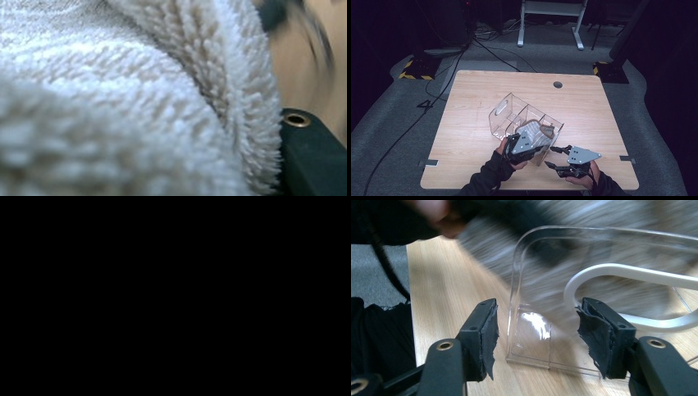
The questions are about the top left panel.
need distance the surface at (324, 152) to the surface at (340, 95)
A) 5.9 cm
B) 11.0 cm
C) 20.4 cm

C)

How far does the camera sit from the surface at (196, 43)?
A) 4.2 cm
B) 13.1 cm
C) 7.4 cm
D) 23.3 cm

C)

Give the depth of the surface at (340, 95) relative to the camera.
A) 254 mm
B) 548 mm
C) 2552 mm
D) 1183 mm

A)

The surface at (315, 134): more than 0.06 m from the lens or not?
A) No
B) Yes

B)

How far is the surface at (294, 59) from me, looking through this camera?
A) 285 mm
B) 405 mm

A)

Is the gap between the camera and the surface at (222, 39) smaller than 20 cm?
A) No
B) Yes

B)

